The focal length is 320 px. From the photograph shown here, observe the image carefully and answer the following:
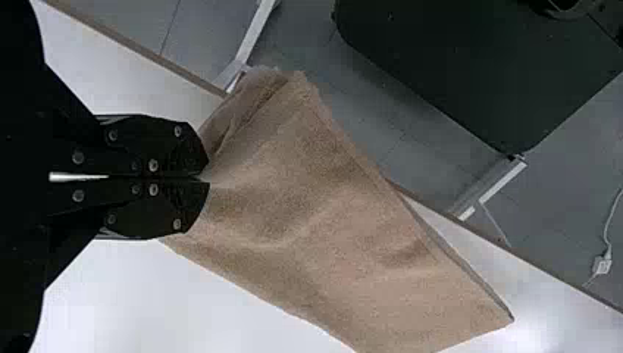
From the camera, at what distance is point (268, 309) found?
0.390 m

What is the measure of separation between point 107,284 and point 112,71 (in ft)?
0.843

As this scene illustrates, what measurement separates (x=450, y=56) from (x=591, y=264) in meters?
1.440

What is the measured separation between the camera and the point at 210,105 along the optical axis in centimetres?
25.0

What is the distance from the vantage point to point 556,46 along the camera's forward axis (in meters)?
0.654

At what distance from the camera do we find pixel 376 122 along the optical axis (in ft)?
3.603

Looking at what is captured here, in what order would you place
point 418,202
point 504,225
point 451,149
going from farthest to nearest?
point 504,225 > point 451,149 > point 418,202

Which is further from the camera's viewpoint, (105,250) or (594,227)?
(594,227)

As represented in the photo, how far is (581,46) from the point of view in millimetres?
653

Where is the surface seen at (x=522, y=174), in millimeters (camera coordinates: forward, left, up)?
(1218, -792, 3)

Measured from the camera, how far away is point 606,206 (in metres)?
1.296

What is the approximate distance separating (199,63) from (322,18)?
0.411 meters

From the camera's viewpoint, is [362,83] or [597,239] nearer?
[362,83]

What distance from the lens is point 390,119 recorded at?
109.7 cm

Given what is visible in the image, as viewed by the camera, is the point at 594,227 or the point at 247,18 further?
the point at 594,227

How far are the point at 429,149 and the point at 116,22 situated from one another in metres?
1.090

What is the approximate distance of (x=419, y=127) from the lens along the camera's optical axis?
1.114 m

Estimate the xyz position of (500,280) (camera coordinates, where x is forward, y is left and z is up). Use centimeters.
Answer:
(36.1, -21.0, -12.0)

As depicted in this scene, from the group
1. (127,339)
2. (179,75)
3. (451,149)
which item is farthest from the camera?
(451,149)

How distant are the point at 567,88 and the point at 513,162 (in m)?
0.473

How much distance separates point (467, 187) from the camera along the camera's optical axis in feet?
4.066

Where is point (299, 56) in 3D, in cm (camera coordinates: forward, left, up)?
(98.6, 5.4, 36.7)

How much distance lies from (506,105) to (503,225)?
0.811 meters
